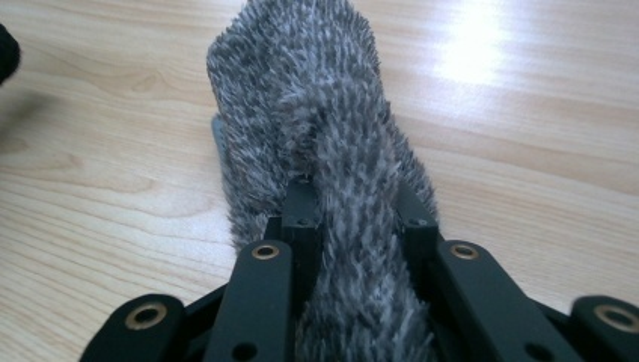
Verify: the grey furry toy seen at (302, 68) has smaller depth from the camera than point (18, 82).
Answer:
yes
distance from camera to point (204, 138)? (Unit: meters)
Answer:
0.166 meters
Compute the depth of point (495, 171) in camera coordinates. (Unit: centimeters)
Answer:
14.2 centimeters
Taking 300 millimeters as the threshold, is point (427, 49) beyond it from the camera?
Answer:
no
